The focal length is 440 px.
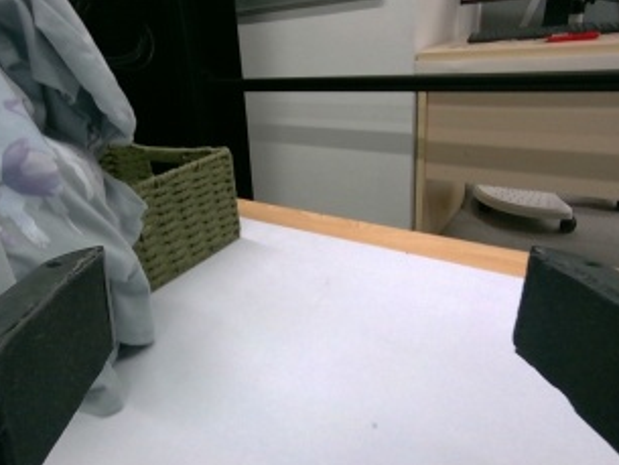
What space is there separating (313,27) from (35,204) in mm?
1515

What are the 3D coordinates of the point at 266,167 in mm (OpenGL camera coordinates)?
(-189, 283, -1922)

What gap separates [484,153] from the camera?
58.59 inches

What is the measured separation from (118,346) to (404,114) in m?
1.381

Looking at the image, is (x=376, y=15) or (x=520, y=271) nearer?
(x=520, y=271)

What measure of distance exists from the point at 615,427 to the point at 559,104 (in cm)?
145.1

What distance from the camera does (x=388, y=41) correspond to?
1491mm

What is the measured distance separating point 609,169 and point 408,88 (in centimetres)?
63.1

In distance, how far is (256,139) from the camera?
6.204ft

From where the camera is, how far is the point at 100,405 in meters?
0.307

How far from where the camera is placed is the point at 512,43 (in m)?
1.411

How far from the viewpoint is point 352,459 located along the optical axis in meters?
0.271

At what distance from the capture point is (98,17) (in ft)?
4.594

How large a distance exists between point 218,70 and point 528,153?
1.094m

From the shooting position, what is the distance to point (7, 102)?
273 mm

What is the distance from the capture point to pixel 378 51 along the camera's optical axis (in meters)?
1.518

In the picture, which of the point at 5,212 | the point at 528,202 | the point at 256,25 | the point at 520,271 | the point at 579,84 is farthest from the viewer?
the point at 528,202

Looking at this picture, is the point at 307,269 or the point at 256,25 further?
the point at 256,25

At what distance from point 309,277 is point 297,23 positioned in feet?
4.588

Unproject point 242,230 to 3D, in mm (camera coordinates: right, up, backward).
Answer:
(-92, 3, -593)

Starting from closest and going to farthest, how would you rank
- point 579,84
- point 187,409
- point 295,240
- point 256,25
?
point 187,409, point 295,240, point 579,84, point 256,25

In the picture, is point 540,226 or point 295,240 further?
point 540,226

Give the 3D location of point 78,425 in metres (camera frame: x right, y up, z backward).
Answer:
(-0.166, -0.139, -0.300)
